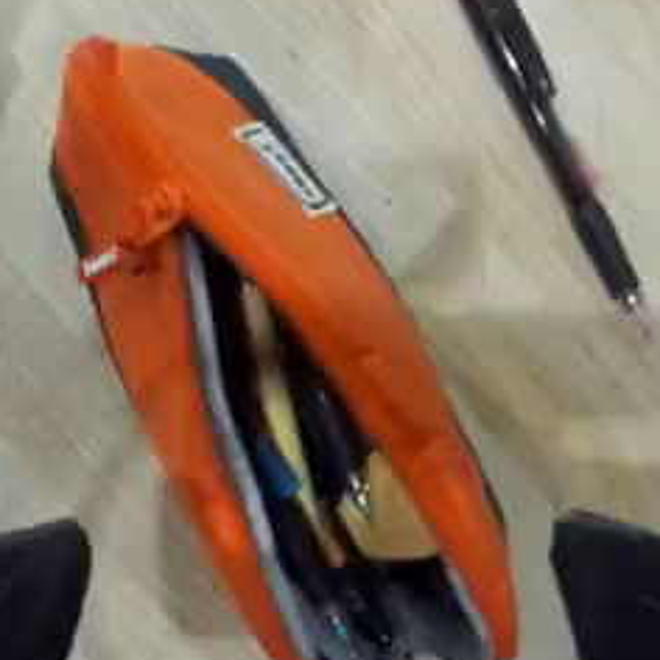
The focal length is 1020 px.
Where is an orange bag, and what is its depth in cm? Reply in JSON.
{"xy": [199, 208], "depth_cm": 26.8}
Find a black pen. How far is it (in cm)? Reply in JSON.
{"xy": [510, 26], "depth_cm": 34.9}
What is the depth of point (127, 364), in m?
0.314
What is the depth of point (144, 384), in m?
0.307
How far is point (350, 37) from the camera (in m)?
0.357
